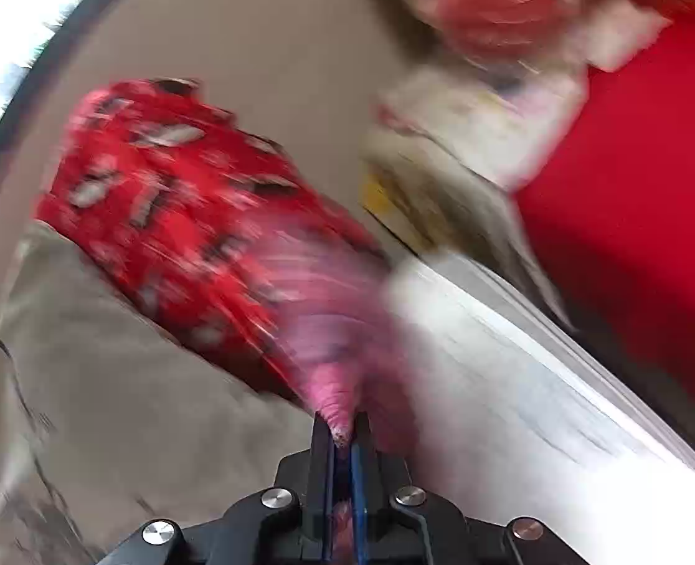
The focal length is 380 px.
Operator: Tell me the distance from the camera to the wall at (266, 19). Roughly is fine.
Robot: It's 435 mm away.
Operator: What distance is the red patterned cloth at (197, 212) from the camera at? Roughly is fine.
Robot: 281 mm, roughly.
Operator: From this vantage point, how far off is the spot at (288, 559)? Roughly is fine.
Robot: About 58 mm.
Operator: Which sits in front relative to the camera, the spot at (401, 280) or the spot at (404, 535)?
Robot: The spot at (404, 535) is closest.
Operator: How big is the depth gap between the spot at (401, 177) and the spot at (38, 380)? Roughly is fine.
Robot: 237 mm.
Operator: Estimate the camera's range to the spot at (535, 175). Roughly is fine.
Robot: The camera is 260 mm from the spot at (535, 175).
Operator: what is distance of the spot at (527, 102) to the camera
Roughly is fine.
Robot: Its depth is about 287 mm.
